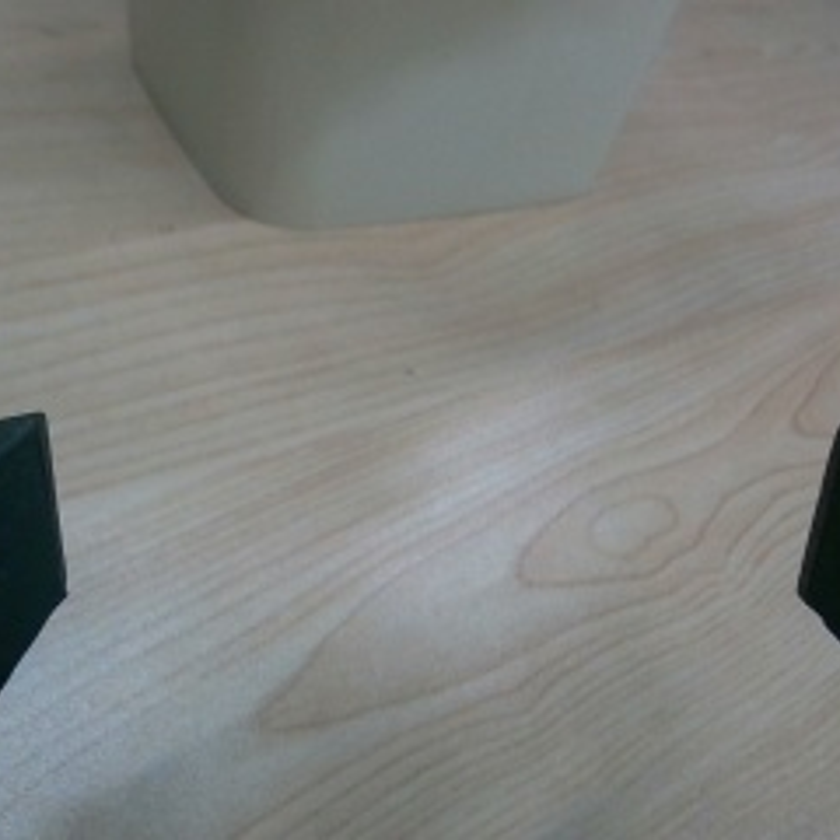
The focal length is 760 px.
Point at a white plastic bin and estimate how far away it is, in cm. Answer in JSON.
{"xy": [362, 113], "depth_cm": 19.9}
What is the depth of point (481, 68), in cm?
20.4
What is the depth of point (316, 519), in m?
0.150
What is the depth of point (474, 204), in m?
0.239
